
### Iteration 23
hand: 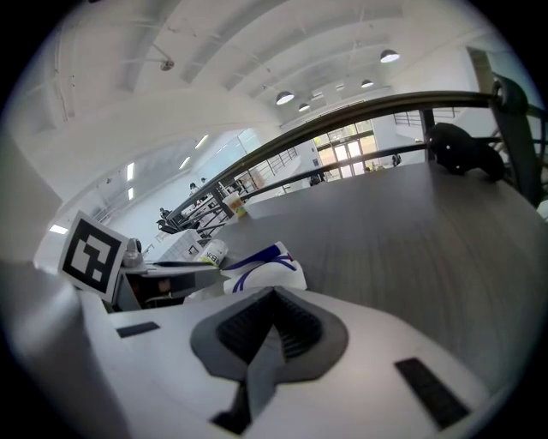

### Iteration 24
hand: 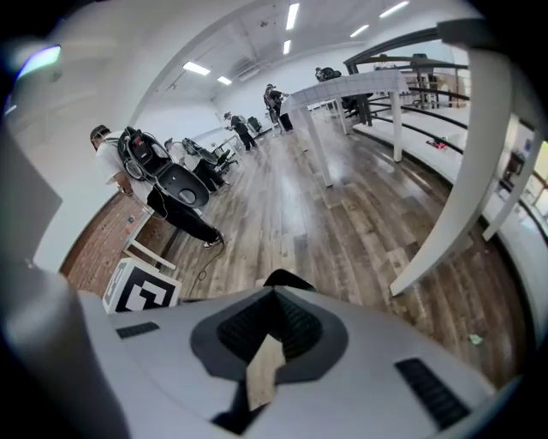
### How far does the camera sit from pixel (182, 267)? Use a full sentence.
Pixel (182, 267) has a depth from the camera of 4.7ft.

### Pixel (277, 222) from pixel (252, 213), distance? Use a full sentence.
distance from pixel (277, 222) to pixel (252, 213) is roughly 1.4ft

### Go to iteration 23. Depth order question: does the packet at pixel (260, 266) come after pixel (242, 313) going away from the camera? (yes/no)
Yes.

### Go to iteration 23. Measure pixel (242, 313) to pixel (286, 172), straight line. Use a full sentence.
The estimated distance from pixel (286, 172) to pixel (242, 313) is 17.6ft.

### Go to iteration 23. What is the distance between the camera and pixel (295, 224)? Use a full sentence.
In camera coordinates, pixel (295, 224) has a depth of 1.3ft.

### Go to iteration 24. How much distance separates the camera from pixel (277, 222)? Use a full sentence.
The depth of pixel (277, 222) is 3.6ft.

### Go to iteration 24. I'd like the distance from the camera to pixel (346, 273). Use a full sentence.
The distance from the camera to pixel (346, 273) comes out to 1.9ft.

